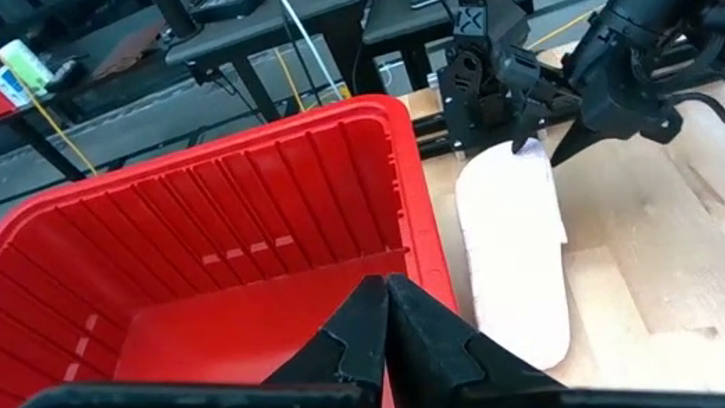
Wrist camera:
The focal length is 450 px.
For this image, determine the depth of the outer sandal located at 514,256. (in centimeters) 42.8 centimeters
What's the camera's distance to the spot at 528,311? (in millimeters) 400 millimeters
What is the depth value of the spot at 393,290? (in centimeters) 9.2 centimeters
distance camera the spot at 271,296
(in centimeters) 55.6 centimeters
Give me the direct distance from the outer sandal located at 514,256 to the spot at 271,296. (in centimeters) 29.5 centimeters
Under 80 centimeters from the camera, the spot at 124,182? Yes
